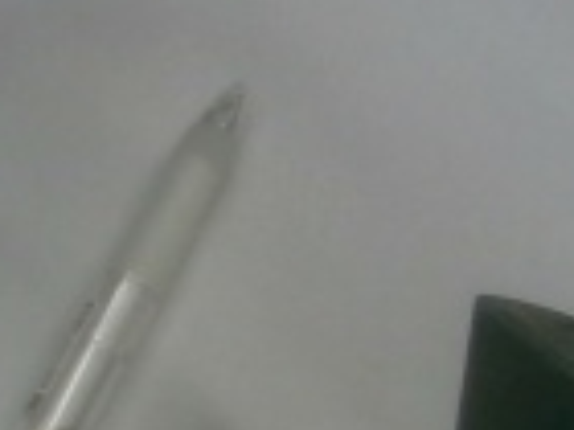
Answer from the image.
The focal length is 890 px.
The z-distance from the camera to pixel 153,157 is 186 millimeters.
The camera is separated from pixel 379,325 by 166 millimeters.
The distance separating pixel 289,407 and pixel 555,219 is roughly 65 millimeters.
